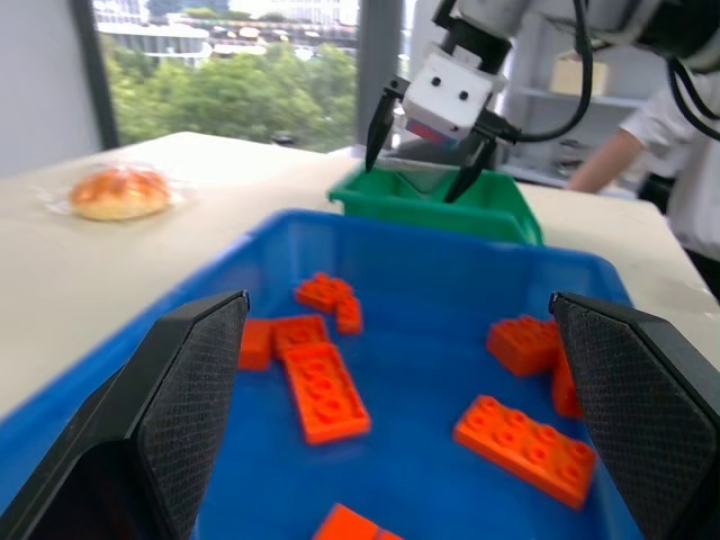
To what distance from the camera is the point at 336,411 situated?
0.696ft

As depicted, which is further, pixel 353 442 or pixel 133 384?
pixel 353 442

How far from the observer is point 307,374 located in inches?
9.03

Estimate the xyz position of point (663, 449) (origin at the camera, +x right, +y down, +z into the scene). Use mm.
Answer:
(45, 26, 64)

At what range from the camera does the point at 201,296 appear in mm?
226

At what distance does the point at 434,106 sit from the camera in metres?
0.27

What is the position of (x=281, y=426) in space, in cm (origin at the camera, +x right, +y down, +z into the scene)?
(-3.7, 7.4, 21.1)

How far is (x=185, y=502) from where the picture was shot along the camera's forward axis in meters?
0.07

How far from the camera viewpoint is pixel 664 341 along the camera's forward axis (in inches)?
2.77

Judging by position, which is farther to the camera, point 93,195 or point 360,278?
point 93,195

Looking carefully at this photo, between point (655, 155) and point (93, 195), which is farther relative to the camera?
point (655, 155)

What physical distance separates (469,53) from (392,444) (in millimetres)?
238

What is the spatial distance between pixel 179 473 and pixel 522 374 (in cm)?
22.0

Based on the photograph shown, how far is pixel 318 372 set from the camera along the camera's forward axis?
230 mm

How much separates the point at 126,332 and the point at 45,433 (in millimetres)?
47

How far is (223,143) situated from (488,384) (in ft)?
2.19

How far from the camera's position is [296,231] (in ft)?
1.05
